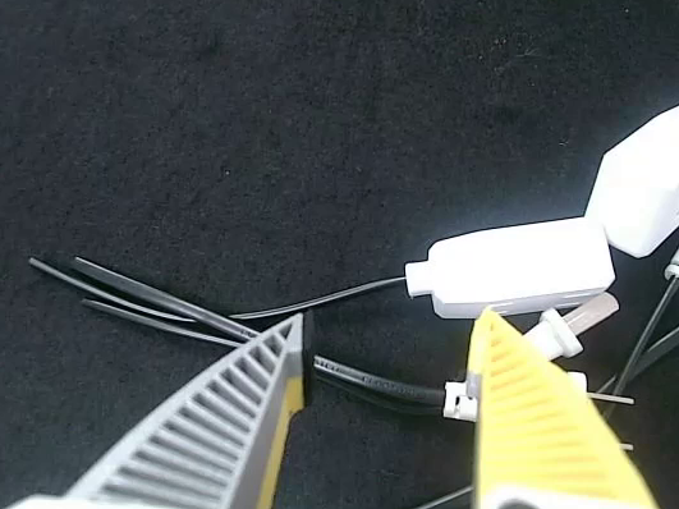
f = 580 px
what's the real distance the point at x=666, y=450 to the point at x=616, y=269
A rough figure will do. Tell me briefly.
Looks like 2 in.
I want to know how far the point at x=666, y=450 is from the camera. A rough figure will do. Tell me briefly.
Depth: 7 in.
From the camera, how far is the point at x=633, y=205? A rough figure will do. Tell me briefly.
Maybe 6 in.
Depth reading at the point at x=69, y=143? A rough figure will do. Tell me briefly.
Around 8 in.
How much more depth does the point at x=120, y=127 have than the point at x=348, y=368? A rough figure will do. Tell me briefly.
1 in.
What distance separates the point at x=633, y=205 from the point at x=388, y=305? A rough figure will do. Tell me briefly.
Estimated: 3 in.
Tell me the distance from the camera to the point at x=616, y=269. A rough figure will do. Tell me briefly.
Approximately 7 in.
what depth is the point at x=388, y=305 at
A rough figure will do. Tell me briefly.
It's 7 in away.
